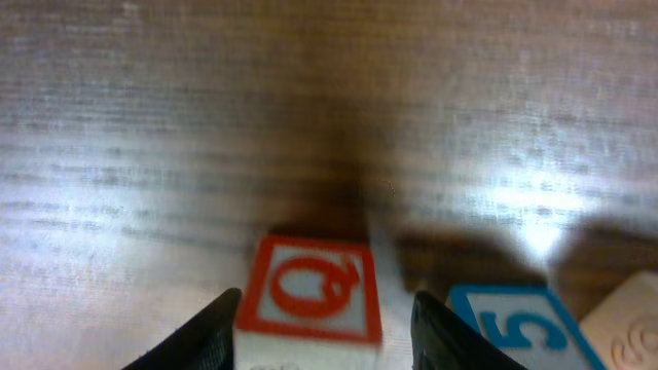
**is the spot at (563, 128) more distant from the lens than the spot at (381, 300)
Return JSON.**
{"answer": false}

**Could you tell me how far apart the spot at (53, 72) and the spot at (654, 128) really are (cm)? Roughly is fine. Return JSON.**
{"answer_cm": 13}

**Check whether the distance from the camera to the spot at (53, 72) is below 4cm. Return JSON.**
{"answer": false}

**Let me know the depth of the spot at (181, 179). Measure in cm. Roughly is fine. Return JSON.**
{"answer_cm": 8}

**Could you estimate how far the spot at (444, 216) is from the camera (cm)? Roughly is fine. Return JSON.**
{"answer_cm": 9}

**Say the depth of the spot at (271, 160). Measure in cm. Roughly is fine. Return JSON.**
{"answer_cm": 8}

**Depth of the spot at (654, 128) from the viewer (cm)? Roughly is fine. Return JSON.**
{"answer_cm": 7}

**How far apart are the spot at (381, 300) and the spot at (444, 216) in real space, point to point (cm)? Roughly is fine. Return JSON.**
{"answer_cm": 4}

